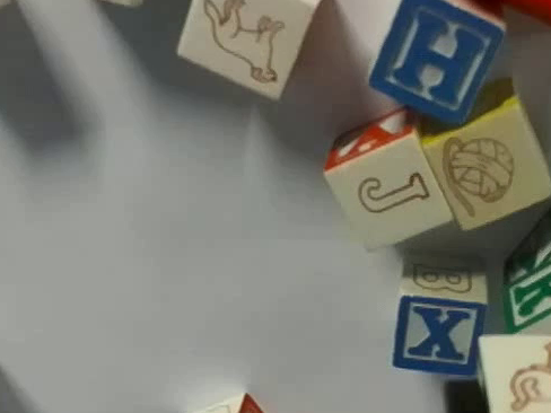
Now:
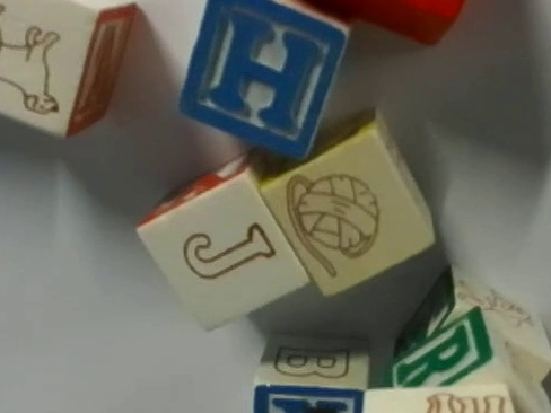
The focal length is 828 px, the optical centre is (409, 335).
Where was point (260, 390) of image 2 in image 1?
[404, 300]
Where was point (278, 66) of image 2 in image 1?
[449, 53]
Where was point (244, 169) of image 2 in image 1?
[410, 129]
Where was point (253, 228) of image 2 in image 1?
[414, 176]
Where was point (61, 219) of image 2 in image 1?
[250, 154]
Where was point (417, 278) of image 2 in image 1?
[529, 214]
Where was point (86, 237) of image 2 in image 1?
[268, 169]
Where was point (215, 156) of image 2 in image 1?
[377, 110]
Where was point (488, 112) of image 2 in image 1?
out of view
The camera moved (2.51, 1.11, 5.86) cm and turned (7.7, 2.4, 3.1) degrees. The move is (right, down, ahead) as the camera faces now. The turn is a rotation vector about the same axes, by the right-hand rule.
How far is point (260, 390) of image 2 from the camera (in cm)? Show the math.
Same point in image 1: (404, 300)
Lens distortion: small
Without the rotation = (404, 300) rotated by (-7.7, -2.4, -3.1) degrees = (370, 413)
Parallax in x = 370 - 260 = 110 px
Pixels from centre = 370 - 409 = -39 px
Depth = (focal length × move right - pixels from centre × move ahead) / parallax = (828 × 2.51 - (-39) × 5.86) / 110 = (2078.28 - (-228.54)) / 110 = 2306.82 / 110 = 21.0 cm
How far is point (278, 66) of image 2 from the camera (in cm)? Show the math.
Same point in image 1: (449, 53)
Lens distortion: small
Without the rotation = (449, 53) rotated by (-7.7, -2.4, -3.1) degrees = (402, 172)
Parallax in x = 402 - 278 = 124 px
Pixels from centre = 402 - 409 = -7 px
Depth = (focal length × move right - pixels from centre × move ahead) / parallax = (828 × 2.51 - (-7) × 5.86) / 124 = (2078.28 - (-41.02)) / 124 = 2119.3 / 124 = 17.1 cm
